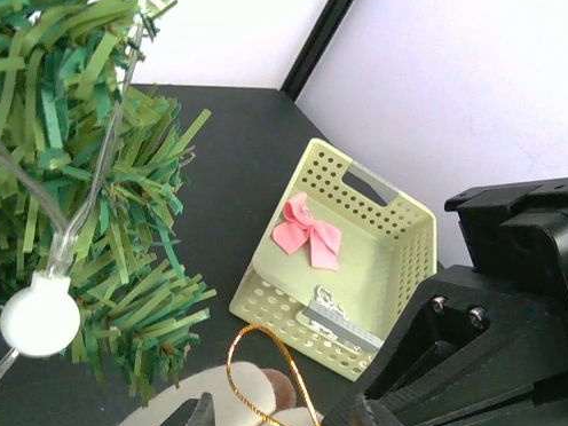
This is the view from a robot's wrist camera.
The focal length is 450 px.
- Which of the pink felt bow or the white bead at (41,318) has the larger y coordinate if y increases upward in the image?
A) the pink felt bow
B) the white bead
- A
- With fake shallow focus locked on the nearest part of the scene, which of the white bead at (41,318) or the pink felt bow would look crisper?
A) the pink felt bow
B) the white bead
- B
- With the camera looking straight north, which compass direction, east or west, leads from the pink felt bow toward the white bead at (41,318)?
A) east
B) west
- B
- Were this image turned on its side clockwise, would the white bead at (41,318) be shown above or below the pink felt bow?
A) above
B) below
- A
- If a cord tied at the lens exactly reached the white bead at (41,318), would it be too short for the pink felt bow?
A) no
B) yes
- B
